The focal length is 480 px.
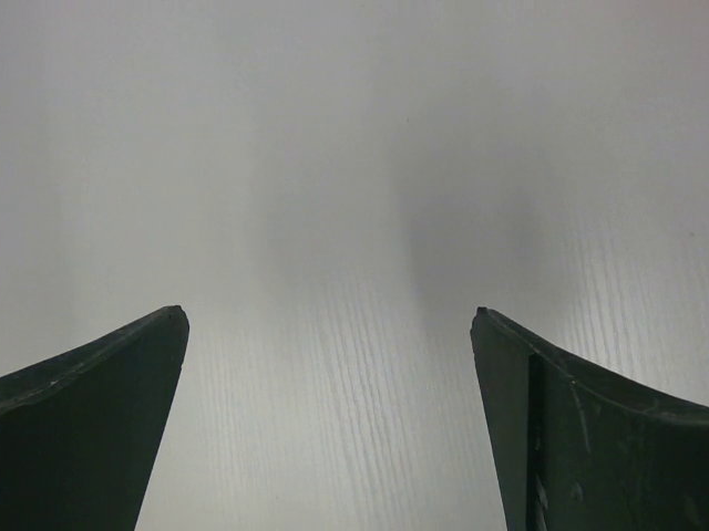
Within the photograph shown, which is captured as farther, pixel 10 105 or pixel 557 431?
pixel 10 105

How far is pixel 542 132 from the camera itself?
0.231 meters

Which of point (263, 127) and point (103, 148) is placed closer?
point (263, 127)

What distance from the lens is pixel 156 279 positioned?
30.7 cm

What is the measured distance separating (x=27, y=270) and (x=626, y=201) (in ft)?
1.289

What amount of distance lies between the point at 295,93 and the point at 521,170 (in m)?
0.135

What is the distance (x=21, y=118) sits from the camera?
0.351 meters

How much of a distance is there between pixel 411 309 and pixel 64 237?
257mm

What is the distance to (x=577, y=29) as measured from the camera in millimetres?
226

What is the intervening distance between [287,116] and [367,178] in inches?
2.48

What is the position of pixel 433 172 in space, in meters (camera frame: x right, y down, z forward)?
(0.041, -0.049, 0.248)

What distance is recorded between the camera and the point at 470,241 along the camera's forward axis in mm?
242

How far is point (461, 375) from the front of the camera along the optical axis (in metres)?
0.242

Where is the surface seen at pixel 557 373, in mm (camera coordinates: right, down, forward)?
(39, 20, 91)

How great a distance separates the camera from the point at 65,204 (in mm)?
334

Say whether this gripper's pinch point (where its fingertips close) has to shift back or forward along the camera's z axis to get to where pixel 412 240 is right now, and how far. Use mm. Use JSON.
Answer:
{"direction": "forward", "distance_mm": 102}

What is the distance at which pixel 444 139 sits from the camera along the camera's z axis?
24.6 cm

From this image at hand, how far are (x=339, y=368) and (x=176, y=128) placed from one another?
0.607 feet

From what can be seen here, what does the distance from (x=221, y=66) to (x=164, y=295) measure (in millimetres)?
150

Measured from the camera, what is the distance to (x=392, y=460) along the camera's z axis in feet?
0.832

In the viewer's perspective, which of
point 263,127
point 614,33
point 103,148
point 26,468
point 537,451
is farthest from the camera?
point 103,148

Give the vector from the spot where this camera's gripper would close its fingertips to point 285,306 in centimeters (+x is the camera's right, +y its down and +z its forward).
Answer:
(-3.0, 0.7, 12.6)

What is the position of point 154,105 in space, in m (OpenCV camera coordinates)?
(-0.133, -0.106, 0.309)

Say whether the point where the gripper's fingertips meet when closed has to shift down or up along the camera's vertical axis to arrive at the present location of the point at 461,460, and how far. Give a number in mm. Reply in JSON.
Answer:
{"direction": "down", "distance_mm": 82}

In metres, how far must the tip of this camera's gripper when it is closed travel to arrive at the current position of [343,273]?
0.115

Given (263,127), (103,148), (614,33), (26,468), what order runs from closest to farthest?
(26,468) < (614,33) < (263,127) < (103,148)

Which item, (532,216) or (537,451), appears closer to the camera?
(537,451)
